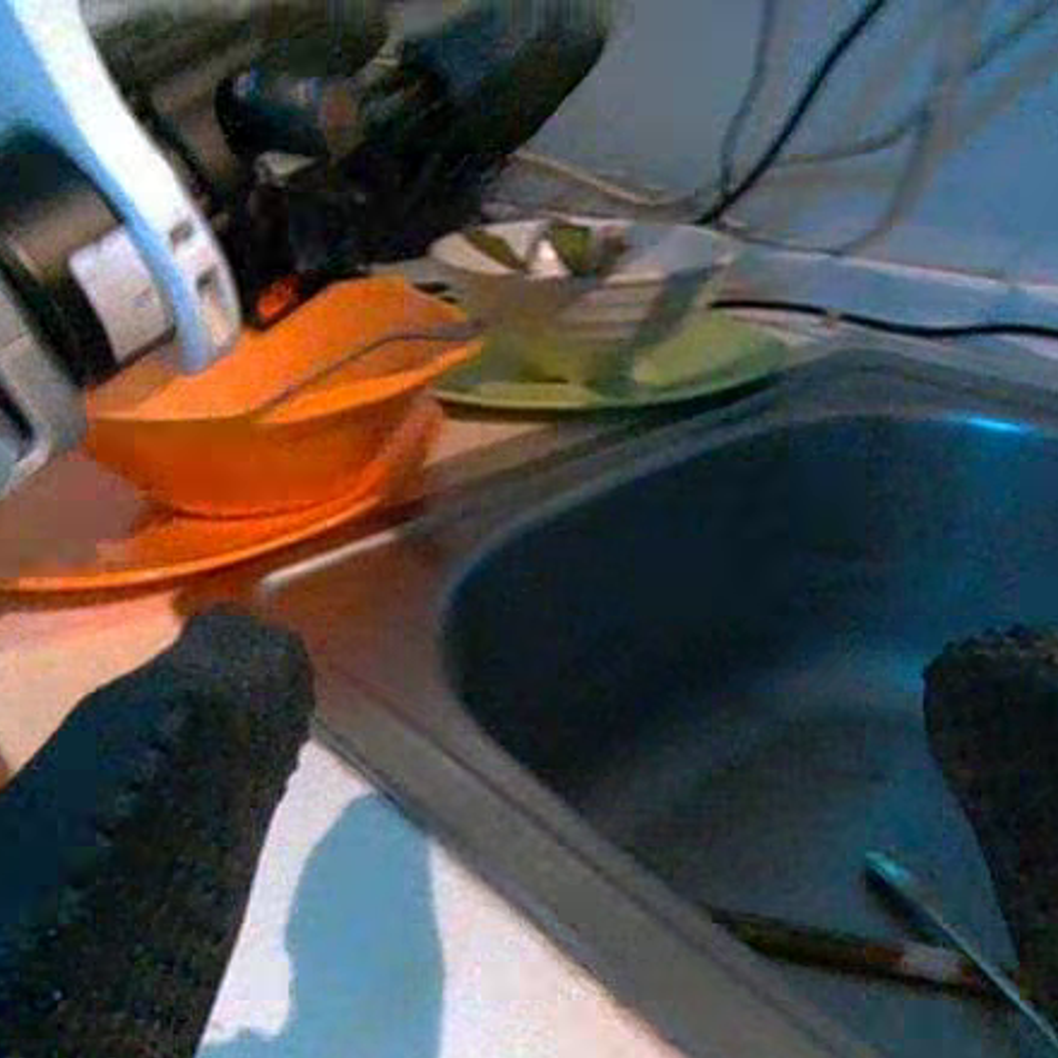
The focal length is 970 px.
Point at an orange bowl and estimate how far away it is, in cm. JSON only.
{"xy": [203, 443], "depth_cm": 31.3}
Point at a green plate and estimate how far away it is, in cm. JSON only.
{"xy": [715, 354], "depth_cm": 50.9}
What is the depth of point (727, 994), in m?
0.19
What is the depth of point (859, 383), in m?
0.52
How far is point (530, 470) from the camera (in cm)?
42.4
